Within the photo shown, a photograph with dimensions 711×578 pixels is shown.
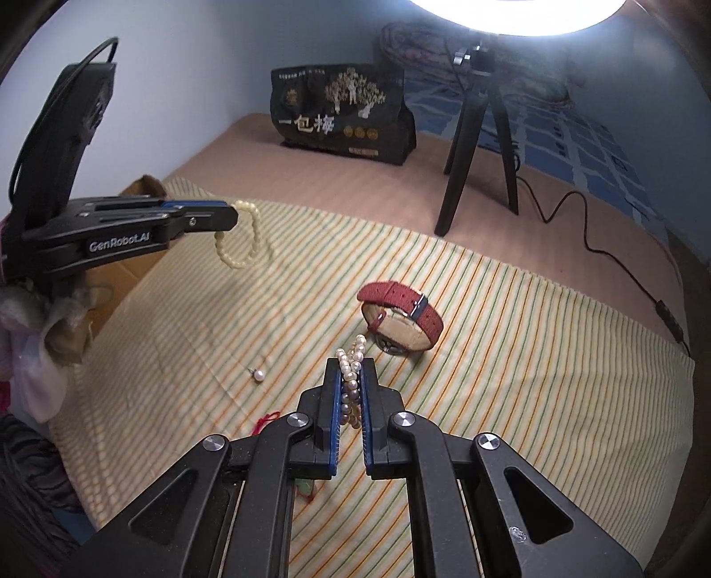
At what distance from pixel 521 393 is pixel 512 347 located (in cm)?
3.8

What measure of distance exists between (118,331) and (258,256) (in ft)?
0.669

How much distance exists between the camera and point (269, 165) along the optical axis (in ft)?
1.284

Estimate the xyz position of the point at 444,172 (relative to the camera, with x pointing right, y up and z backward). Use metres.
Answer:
(0.132, 0.171, -0.339)

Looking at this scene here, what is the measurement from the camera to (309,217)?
0.298 metres

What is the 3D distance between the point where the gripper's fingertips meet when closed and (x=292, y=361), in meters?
0.090

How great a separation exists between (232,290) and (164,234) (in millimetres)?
146

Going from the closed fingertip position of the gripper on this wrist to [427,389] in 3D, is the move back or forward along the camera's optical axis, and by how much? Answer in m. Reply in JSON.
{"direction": "forward", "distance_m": 0.052}

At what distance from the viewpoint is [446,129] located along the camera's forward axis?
453 mm

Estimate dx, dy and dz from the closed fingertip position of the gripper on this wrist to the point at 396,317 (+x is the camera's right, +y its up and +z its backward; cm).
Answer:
(3.6, 1.9, -8.8)

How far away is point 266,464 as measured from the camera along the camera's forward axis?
53mm

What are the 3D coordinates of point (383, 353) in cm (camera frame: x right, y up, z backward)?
(2.5, -4.4, -20.2)

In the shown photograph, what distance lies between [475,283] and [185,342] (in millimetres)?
273

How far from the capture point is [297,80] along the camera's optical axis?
31.9cm

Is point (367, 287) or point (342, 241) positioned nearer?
point (367, 287)

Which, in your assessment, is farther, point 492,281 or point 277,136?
point 277,136

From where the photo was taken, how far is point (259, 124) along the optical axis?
1.660 feet

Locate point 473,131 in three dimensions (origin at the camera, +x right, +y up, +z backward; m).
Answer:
(0.117, 0.156, -0.206)

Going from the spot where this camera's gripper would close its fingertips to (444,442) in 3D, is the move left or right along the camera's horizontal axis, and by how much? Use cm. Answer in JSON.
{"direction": "right", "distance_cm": 2.4}

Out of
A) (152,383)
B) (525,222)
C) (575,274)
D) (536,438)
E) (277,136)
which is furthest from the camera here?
(277,136)

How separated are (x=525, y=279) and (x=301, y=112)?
0.389 m

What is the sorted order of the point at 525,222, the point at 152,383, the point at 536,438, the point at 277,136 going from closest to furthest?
the point at 536,438, the point at 152,383, the point at 525,222, the point at 277,136

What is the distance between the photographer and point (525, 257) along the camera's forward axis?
0.795ft

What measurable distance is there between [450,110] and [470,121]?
0.446 m

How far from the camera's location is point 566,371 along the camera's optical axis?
16.7 cm

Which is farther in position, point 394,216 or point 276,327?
point 394,216

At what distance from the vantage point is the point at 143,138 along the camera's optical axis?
362mm
